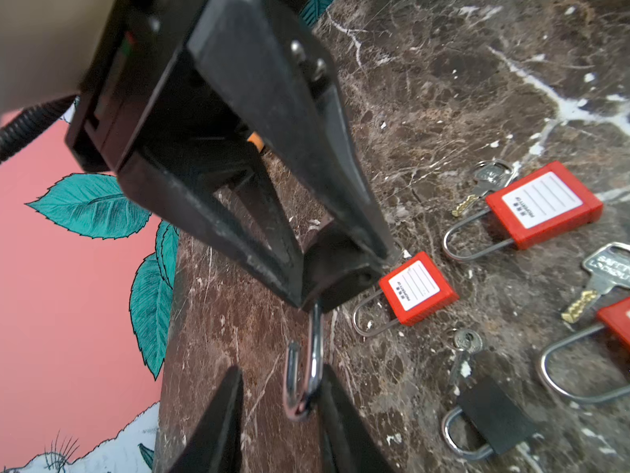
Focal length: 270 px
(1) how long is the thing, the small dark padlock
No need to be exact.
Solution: 5 cm
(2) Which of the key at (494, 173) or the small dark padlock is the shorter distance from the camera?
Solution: the small dark padlock
